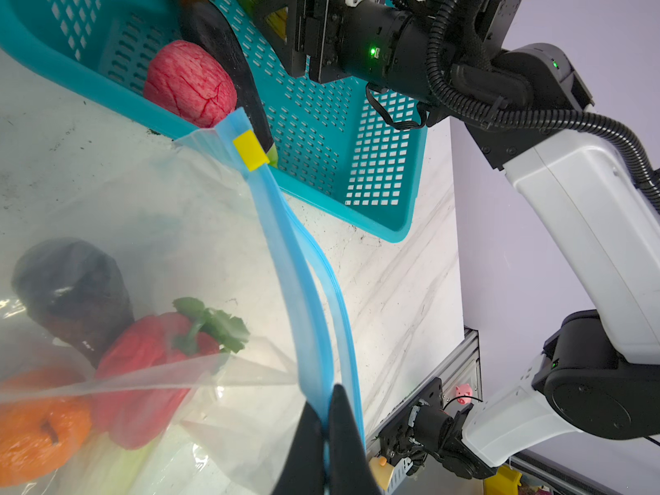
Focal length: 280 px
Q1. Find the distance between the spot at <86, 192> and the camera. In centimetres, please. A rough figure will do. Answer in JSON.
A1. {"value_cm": 22}

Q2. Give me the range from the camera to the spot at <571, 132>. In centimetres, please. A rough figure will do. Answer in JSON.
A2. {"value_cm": 18}

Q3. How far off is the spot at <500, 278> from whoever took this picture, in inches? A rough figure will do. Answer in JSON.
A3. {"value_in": 27}

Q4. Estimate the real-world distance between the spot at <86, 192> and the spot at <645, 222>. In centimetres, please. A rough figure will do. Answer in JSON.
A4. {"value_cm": 40}

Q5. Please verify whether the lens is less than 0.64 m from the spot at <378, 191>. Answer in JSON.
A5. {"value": true}

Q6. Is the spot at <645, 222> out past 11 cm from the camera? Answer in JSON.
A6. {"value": true}

